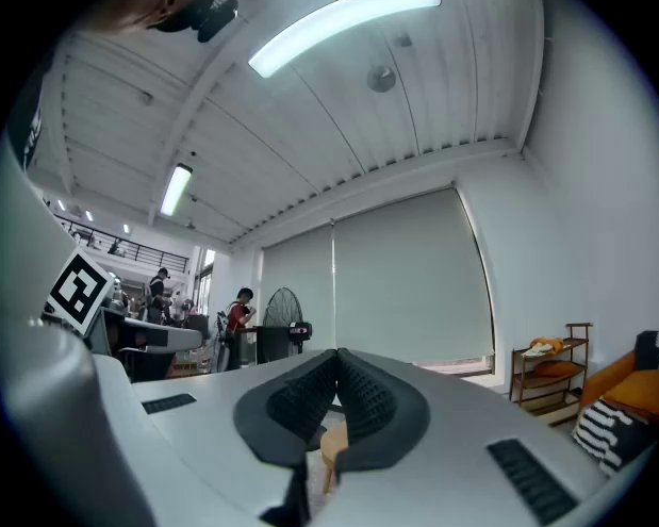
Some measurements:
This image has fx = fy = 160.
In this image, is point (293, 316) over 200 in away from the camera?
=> Nope.
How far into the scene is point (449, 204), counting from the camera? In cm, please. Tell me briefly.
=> From where the picture was taken, point (449, 204) is about 181 cm away.
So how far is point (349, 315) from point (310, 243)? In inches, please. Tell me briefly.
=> A string stretched from point (349, 315) to point (310, 243) would measure 59 in.
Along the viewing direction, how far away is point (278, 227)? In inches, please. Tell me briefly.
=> The estimated depth of point (278, 227) from the camera is 126 in.
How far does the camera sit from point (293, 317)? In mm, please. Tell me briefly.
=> Point (293, 317) is at a depth of 2762 mm.
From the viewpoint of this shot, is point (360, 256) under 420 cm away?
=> Yep.
